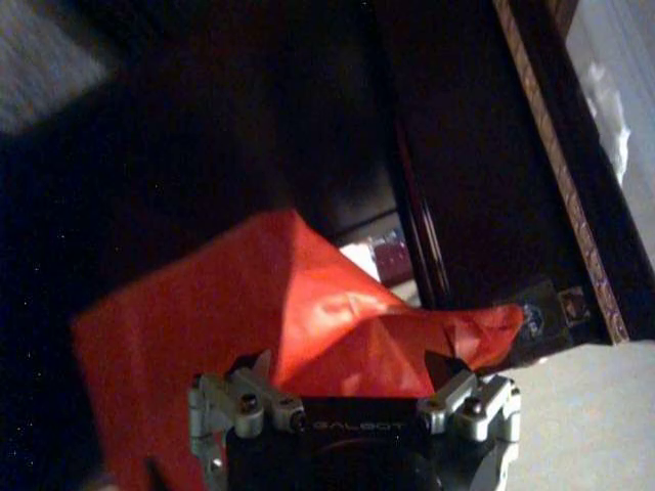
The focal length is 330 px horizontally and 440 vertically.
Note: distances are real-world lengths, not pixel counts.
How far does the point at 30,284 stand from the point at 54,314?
0.053 metres

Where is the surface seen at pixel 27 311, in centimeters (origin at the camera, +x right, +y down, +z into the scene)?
(-43.2, 6.6, 46.8)

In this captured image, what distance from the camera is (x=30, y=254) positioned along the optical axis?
1.584 feet

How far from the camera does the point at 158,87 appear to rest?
1.554 feet

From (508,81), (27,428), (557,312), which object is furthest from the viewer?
(27,428)

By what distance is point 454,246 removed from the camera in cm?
37.0

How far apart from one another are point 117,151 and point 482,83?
492mm

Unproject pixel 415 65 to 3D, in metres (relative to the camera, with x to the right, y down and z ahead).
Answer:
(0.099, -0.165, 0.400)

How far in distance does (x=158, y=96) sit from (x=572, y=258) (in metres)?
0.529

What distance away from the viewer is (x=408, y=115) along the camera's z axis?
400 millimetres

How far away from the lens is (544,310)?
0.316m

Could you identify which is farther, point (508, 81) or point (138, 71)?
point (138, 71)

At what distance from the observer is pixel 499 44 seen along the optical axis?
0.367 meters

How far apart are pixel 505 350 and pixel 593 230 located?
11.5 centimetres

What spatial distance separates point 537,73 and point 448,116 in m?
0.091

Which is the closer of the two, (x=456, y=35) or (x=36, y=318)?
(x=456, y=35)

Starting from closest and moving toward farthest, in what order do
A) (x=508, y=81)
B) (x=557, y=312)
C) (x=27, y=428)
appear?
(x=557, y=312) → (x=508, y=81) → (x=27, y=428)

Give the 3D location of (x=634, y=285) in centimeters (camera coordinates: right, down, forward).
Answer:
(26.0, 2.4, 28.6)

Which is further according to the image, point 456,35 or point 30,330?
point 30,330

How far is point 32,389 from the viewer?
0.454 meters

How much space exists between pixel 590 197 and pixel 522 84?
0.110 meters

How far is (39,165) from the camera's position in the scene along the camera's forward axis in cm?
50.5

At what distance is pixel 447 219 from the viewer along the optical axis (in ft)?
1.232
